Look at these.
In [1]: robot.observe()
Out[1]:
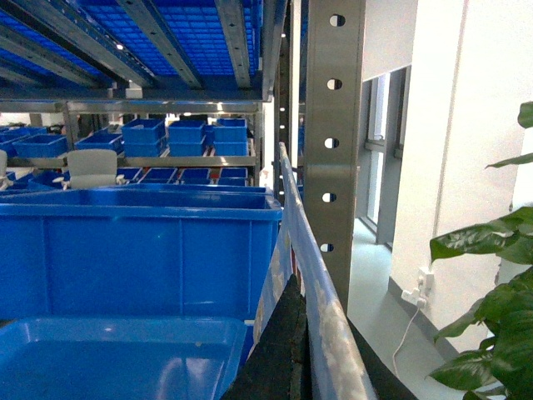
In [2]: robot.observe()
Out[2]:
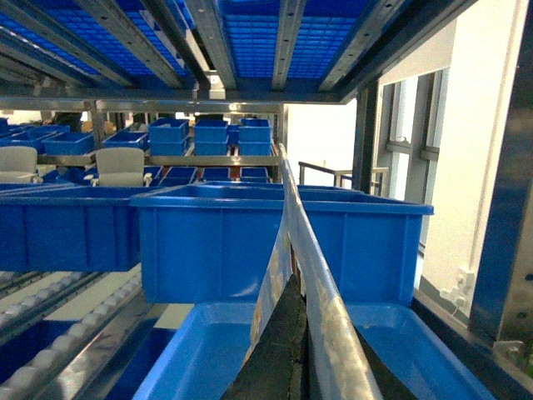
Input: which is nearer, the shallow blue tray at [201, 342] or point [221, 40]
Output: the shallow blue tray at [201, 342]
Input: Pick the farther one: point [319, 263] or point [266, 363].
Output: point [319, 263]
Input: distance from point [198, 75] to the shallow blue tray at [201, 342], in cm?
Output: approx. 77.8 centimetres
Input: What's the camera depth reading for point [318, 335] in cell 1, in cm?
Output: approx. 7.5 centimetres
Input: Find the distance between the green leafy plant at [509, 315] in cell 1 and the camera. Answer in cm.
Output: approx. 83.7 centimetres
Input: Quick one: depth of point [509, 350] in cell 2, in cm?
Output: approx. 41.5 centimetres
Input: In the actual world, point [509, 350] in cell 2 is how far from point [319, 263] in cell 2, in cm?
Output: approx. 46.1 centimetres
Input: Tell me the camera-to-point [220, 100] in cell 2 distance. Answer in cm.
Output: approx. 105.3 centimetres
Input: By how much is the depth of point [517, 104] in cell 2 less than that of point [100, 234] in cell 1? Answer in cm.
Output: 8.8 centimetres
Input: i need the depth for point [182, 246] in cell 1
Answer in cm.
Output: approx. 47.0 centimetres
